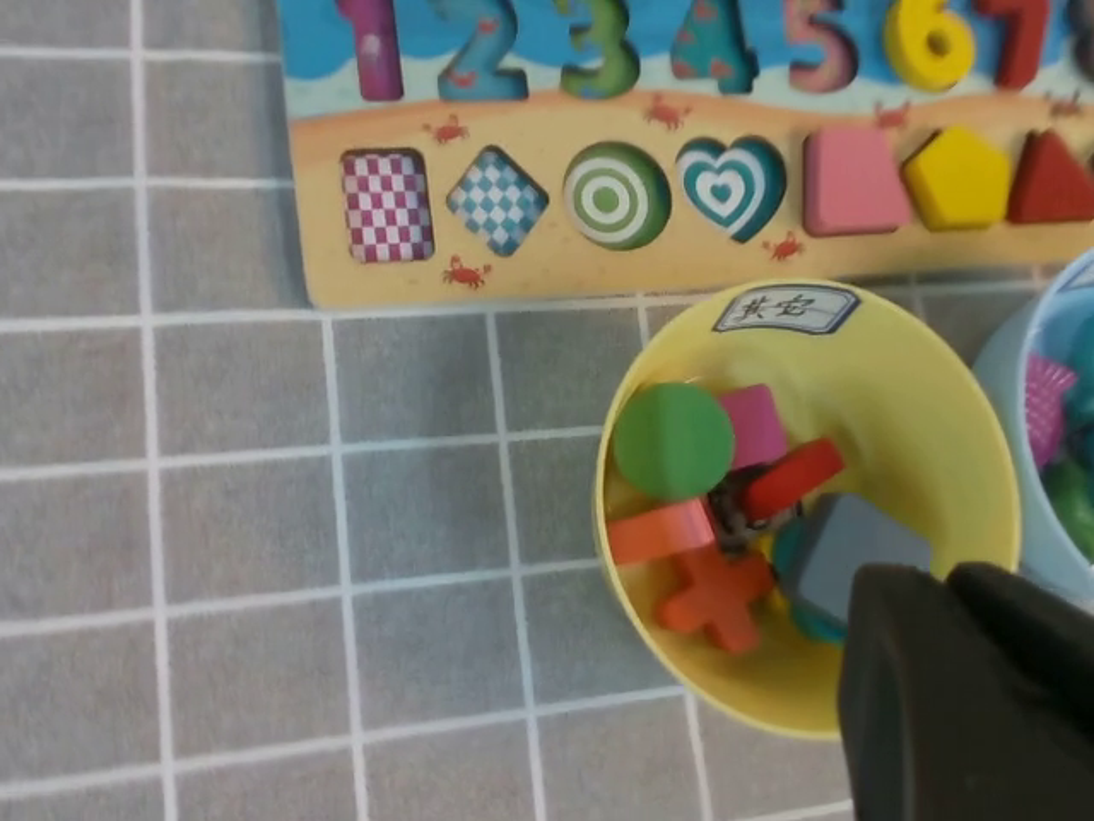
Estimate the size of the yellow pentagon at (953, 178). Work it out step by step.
Actual size ~ 3.6 cm
Opposite edges: (905, 178), (1011, 178)
Size in the image = 1011 - 905 = 106 px
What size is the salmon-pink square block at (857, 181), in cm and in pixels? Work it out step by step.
Actual size ~ 3.2 cm
Opposite edges: (805, 181), (901, 181)
Size in the image = 901 - 805 = 96 px
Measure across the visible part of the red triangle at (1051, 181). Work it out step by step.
Actual size ~ 3.2 cm
Opposite edges: (1051, 130), (1051, 221)
Size in the image = 221 - 130 = 91 px
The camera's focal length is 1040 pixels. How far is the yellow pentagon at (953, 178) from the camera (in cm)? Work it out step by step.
Depth = focal length * actual size / size in the image = 1040 * 3.6 / 106 = 35.3 cm
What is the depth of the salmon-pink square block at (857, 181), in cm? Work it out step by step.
Depth = focal length * actual size / size in the image = 1040 * 3.2 / 96 = 34.7 cm
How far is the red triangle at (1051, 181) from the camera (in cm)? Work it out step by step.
Depth = focal length * actual size / size in the image = 1040 * 3.2 / 91 = 36.6 cm
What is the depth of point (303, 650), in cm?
27.4
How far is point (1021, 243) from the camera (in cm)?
34.7
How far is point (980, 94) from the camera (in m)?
0.355
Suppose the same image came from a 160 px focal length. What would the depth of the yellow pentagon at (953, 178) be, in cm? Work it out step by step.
Depth = focal length * actual size / size in the image = 160 * 3.6 / 106 = 5.4 cm
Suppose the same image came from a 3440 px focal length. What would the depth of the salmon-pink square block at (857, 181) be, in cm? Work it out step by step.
Depth = focal length * actual size / size in the image = 3440 * 3.2 / 96 = 114.7 cm
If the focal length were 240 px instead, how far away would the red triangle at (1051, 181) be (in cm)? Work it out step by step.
Depth = focal length * actual size / size in the image = 240 * 3.2 / 91 = 8.4 cm
